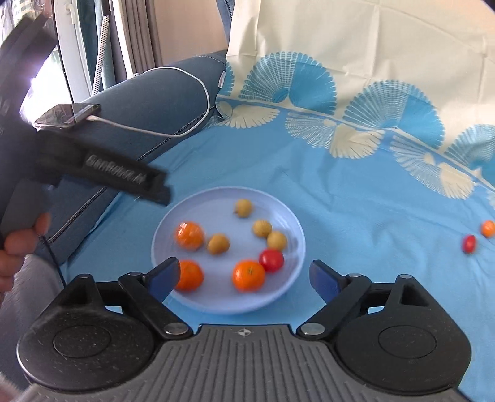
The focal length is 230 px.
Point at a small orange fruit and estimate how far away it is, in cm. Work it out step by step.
Location: (248, 275)
Edges: (232, 275), (264, 275)
Span in the image = 264 − 232 = 32 px
Physical span ≈ 3.7 cm
Distance from the camera = focal length × physical span / span in the image = 230 × 3.7 / 32 = 26.6 cm
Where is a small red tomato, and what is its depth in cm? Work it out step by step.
Location: (270, 258)
Edges: (264, 250), (279, 269)
Span in the image = √((279 − 264)² + (269 − 250)²) = 24 px
Physical span ≈ 2.9 cm
Distance from the camera = focal length × physical span / span in the image = 230 × 2.9 / 24 = 27.8 cm
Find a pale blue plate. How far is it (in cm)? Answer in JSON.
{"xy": [210, 208], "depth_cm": 34.4}
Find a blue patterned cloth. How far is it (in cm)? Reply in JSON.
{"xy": [384, 203], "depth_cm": 35.4}
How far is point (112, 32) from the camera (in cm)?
53.1
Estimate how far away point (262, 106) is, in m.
0.597
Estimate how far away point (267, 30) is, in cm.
47.0
